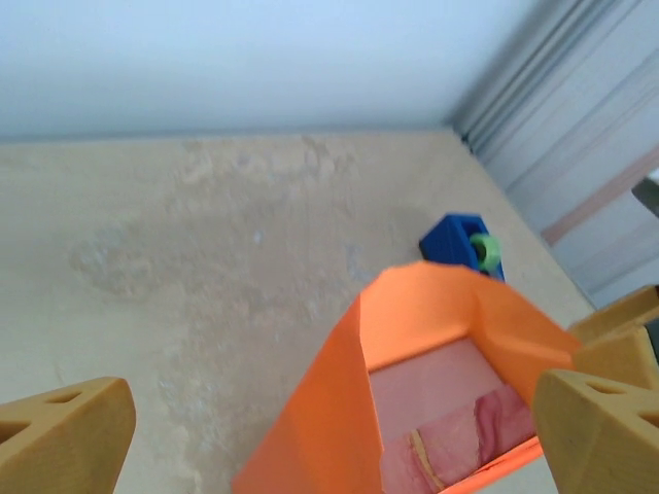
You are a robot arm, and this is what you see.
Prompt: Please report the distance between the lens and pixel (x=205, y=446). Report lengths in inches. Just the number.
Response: 12.1

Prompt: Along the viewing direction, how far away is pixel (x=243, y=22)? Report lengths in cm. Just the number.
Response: 45.3

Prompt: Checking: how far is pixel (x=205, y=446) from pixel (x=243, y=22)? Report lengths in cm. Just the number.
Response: 43.4

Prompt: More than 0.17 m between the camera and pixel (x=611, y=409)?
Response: No.

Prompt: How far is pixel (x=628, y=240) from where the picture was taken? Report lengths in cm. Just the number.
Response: 64.4

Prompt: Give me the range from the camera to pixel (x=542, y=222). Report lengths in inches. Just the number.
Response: 29.5

